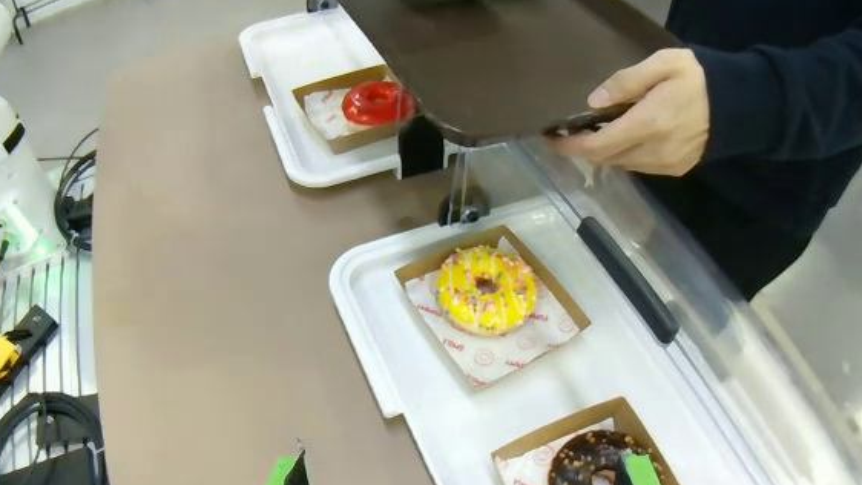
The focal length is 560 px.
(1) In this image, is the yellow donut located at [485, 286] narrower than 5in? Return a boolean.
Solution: True
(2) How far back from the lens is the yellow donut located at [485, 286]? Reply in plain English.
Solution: I'd estimate 20.1in.
